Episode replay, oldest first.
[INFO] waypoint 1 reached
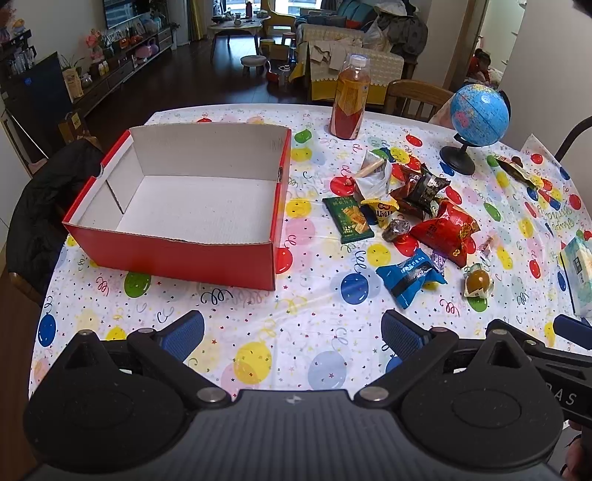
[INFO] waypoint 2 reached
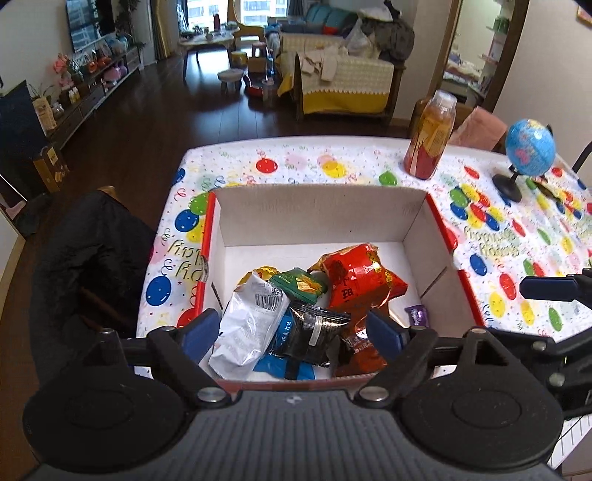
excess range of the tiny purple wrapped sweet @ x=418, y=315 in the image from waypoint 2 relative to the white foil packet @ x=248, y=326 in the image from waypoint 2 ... 2.1 inches
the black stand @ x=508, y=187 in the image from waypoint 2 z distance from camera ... 20.7 inches
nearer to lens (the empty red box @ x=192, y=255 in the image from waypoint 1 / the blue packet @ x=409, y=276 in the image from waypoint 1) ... the empty red box
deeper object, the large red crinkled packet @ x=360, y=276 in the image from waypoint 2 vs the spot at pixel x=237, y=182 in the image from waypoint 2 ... the spot at pixel x=237, y=182 in the image from waypoint 2
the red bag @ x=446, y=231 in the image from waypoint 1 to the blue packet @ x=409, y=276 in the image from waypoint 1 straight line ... 4.1 inches
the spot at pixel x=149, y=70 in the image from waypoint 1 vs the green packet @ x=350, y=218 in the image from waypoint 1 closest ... the green packet @ x=350, y=218 in the image from waypoint 1
